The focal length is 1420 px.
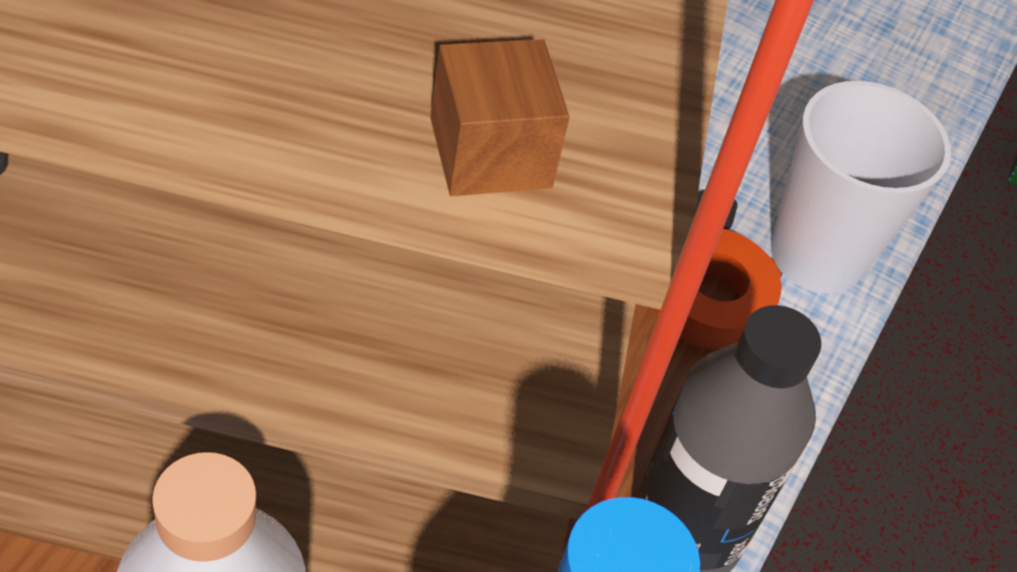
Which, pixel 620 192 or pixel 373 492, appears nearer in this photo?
pixel 620 192

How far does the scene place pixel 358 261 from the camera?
555mm

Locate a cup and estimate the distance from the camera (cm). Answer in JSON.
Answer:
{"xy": [841, 207], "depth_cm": 69.9}

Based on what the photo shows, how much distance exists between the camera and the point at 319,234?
56.0 cm

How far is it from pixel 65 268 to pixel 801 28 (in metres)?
0.322

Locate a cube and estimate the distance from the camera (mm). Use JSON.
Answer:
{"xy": [498, 117], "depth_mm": 387}

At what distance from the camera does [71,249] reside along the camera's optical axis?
1.771 feet

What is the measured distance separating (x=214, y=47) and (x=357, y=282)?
0.460 feet

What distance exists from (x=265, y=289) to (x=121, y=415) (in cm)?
14.8

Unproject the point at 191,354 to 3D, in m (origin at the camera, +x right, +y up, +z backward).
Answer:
(-0.116, -0.025, -0.519)

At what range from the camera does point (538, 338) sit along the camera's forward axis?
0.544 meters

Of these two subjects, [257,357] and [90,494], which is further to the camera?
[90,494]

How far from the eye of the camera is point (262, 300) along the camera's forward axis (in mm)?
537

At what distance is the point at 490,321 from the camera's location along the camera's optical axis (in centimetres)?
54.6

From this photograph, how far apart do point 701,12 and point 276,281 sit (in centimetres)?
19.1

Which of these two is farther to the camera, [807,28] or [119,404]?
[807,28]

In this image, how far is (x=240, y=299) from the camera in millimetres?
536

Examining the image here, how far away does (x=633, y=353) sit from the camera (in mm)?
723

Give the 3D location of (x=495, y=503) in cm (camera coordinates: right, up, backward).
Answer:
(-0.6, -9.9, -64.7)
